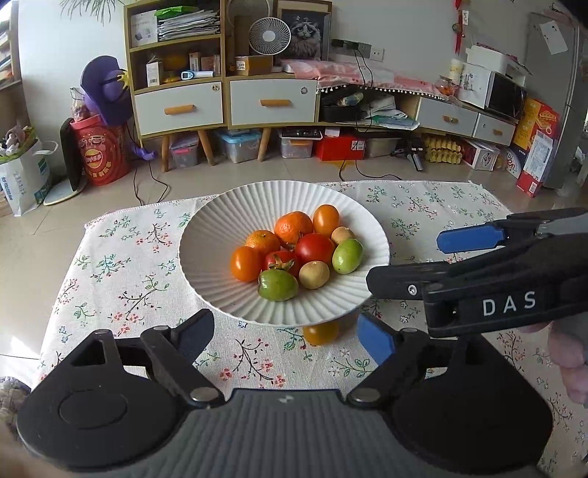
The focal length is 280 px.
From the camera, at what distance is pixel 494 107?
3.422 feet

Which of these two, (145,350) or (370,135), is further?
(370,135)

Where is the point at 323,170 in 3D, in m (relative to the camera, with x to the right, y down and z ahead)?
(0.158, -0.342, 1.106)

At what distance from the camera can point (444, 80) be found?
1.12m

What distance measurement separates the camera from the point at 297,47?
98.5 centimetres

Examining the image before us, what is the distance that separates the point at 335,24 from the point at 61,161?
4.958 ft

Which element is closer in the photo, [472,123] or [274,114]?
[274,114]

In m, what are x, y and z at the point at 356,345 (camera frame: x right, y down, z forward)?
(0.059, 0.079, 0.217)

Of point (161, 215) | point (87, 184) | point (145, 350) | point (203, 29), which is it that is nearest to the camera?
point (145, 350)

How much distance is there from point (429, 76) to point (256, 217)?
150.7cm

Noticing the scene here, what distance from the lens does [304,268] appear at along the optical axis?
231 mm

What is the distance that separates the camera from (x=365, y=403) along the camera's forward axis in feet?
0.18

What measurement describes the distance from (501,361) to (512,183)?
6.392ft

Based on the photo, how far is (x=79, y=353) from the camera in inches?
2.72

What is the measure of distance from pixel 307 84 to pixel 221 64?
1.107 ft

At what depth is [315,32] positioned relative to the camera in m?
0.94

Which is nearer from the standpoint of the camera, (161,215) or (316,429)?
(316,429)

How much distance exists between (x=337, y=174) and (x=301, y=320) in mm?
983

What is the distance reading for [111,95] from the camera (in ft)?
2.57

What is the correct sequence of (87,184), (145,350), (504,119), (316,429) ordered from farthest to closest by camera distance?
(504,119) → (87,184) → (145,350) → (316,429)

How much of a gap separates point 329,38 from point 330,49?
61 mm

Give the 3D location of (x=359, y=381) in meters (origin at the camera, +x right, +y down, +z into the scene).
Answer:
(0.058, 0.101, 0.193)

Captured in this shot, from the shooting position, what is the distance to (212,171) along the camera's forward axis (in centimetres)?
107.0
